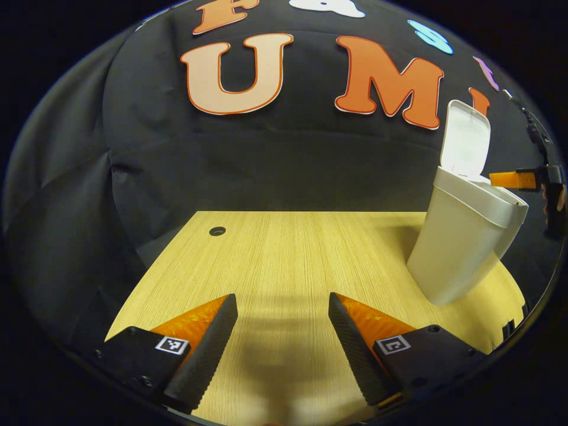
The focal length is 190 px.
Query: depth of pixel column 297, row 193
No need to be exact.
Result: Maybe 0.54 m.
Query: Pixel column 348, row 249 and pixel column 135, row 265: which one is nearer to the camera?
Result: Going with pixel column 348, row 249.
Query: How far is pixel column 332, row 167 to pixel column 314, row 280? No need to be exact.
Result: Approximately 0.34 m.
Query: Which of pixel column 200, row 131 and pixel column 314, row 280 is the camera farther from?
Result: That's pixel column 200, row 131.
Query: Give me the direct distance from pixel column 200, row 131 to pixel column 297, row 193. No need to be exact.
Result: Around 0.35 m.
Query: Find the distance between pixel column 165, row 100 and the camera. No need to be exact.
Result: The depth is 0.36 m.
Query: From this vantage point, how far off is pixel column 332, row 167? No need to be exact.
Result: Close to 0.49 m.
